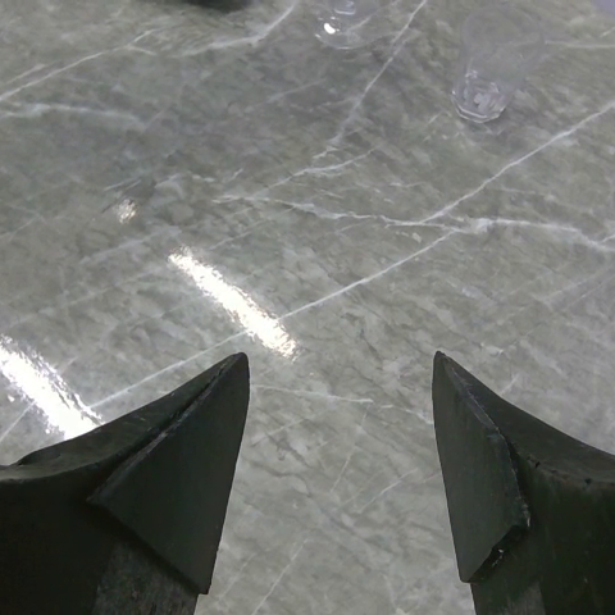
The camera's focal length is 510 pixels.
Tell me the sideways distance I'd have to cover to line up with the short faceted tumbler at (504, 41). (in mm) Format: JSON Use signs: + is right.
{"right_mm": 141}
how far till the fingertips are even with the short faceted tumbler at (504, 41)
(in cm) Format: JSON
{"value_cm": 41}
